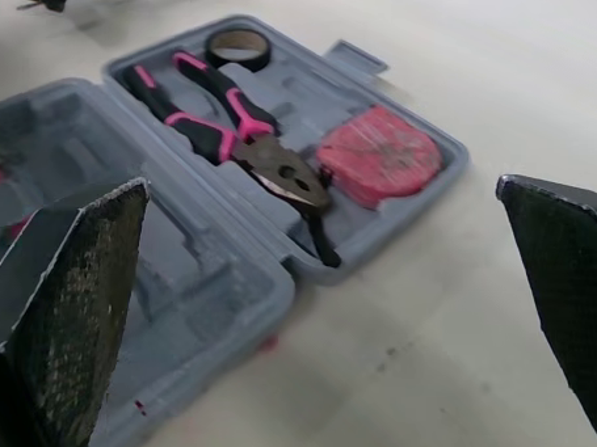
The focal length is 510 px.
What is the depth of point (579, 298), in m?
0.08
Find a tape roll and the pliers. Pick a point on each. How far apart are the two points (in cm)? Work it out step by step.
Tape roll: at (243, 47), depth: about 33.8 cm
Pliers: at (281, 172), depth: about 25.7 cm
Gap in the image plane: about 8.4 cm
Depth gap = 33.8 - 25.7 = 8.1 cm
Total distance = sqrt(gap in the image plane^2 + depth gap^2) = sqrt(8.4^2 + 8.1^2) = 11.7 cm
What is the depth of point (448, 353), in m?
0.20
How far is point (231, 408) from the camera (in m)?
0.18
